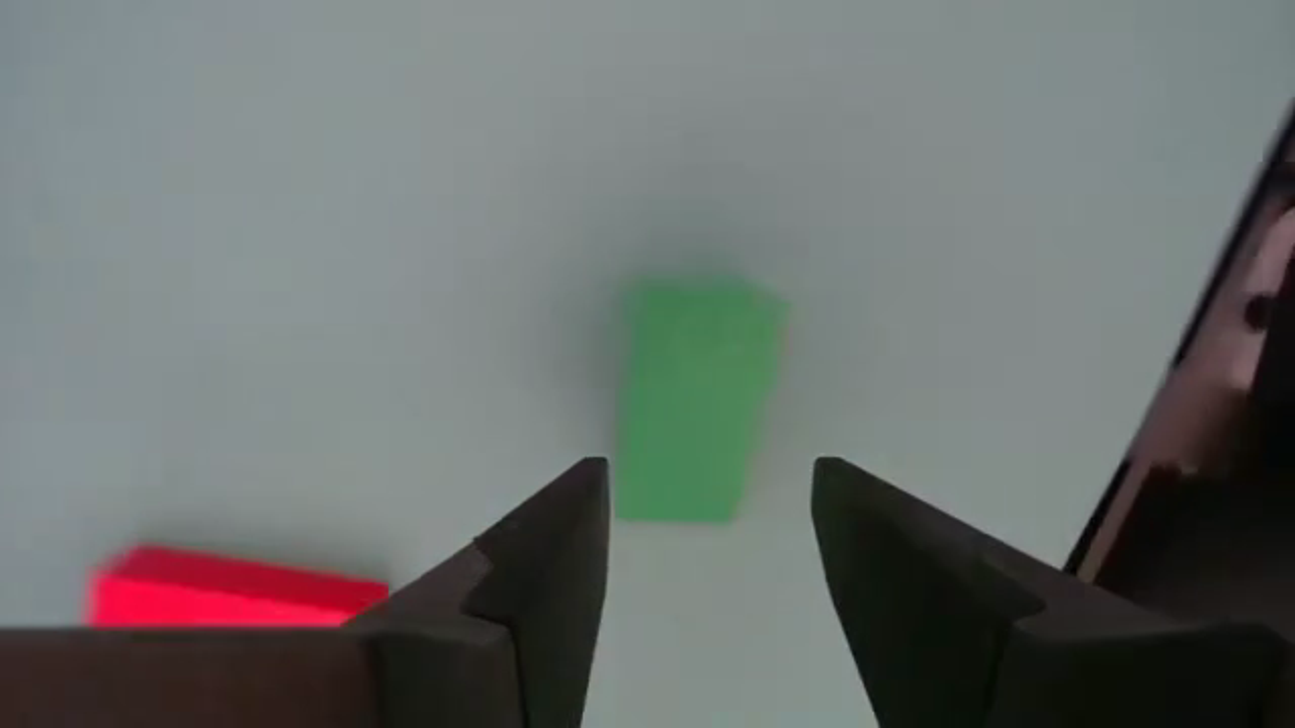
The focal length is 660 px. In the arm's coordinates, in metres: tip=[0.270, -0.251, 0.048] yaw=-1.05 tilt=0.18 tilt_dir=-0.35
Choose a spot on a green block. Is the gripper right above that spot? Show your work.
Green block: at (703, 322)
Going straight down, the gripper lands at: (668, 406)
Offset right in the picture: about 0.008 m
Offset up in the picture: about 0.020 m
Picture right, in the arm's axes = (cos(yaw), sin(yaw)) = (cos(-1.05), sin(-1.05)) = (0.498, -0.867)
Picture up, in the arm's axes = (-sin(yaw), cos(yaw)) = (0.867, 0.498)
Move = offset right * picture right + offset up * picture up = 0.008 * (0.498, -0.867) + 0.020 * (0.867, 0.498) = (0.021, 0.003) m
New position = tip + move = (0.270, -0.251) + (0.021, 0.003) = (0.291, -0.248) m
Distance to move = sqrt(0.021^2 + 0.003^2) = 0.021 m
Lined up (within 0.02 m)? 0.021 >= 0.02, so no
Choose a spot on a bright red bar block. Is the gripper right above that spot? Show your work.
Bright red bar block: at (164, 587)
Going straight down, the gripper lands at: (668, 406)
Offset right in the picture: about -0.117 m
Offset up in the picture: about -0.039 m
Picture right, in the arm's axes = (cos(yaw), sin(yaw)) = (cos(-1.05), sin(-1.05)) = (0.498, -0.867)
Picture up, in the arm's axes = (-sin(yaw), cos(yaw)) = (0.867, 0.498)
Move = offset right * picture right + offset up * picture up = -0.117 * (0.498, -0.867) + (-0.039) * (0.867, 0.498) = (-0.092, 0.082) m
New position = tip + move = (0.270, -0.251) + (-0.092, 0.082) = (0.178, -0.169) m
Distance to move = sqrt((-0.092)^2 + 0.082^2) = 0.123 m
Lined up (within 0.02 m)? 0.123 >= 0.02, so no
